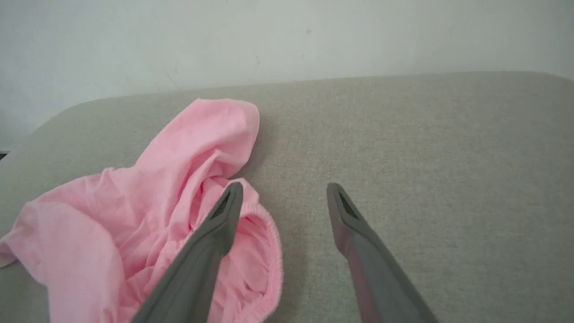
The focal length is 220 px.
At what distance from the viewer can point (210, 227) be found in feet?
0.261

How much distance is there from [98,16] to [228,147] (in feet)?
1.918

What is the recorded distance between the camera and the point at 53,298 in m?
0.155

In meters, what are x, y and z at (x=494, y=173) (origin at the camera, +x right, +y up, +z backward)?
(0.195, -0.012, -0.199)

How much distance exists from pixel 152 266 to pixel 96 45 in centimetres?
68.6

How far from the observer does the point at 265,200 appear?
0.214 m

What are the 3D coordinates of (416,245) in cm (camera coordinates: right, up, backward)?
(10.2, -6.6, -16.9)

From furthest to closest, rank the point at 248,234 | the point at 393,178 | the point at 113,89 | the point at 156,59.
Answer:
the point at 113,89 > the point at 156,59 > the point at 393,178 > the point at 248,234

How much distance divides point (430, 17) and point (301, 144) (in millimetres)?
367

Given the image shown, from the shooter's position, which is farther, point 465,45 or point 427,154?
point 465,45

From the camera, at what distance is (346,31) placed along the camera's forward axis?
43.4cm

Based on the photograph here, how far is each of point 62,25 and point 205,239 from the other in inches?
31.82

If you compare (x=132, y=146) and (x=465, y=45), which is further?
(x=465, y=45)

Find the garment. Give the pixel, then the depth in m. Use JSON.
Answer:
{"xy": [135, 201], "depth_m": 0.207}

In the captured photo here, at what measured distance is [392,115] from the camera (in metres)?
0.280

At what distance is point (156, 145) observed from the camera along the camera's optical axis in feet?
0.735

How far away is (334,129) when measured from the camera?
27.1 cm

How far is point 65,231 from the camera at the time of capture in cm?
18.7
